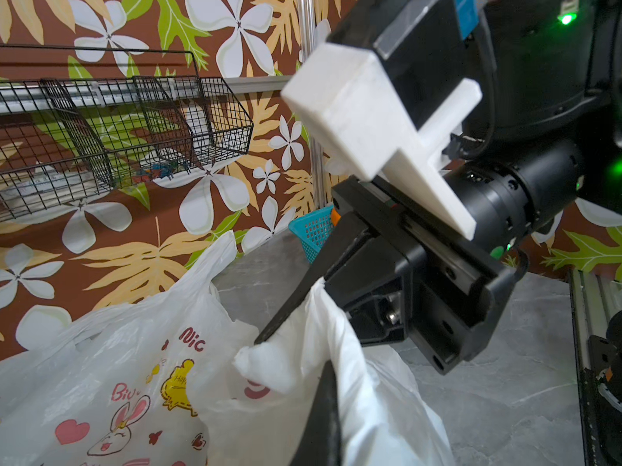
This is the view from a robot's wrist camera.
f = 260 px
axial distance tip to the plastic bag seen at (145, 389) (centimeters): 17
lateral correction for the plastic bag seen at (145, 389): left
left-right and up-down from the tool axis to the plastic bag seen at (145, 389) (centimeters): left 27, down 26
